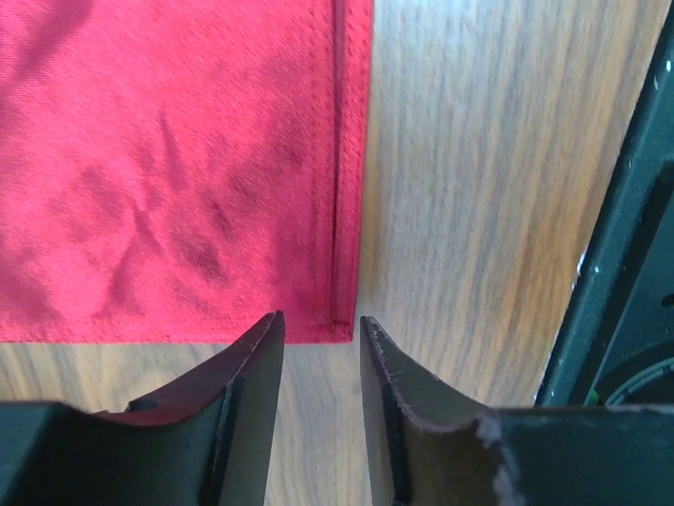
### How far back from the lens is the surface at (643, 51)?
~4.8 inches

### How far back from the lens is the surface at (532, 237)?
~5.9 inches

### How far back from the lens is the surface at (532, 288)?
~6.3 inches

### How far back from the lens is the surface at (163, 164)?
~5.4 inches

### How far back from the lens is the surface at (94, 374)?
~7.1 inches

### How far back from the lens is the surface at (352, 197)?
~5.6 inches

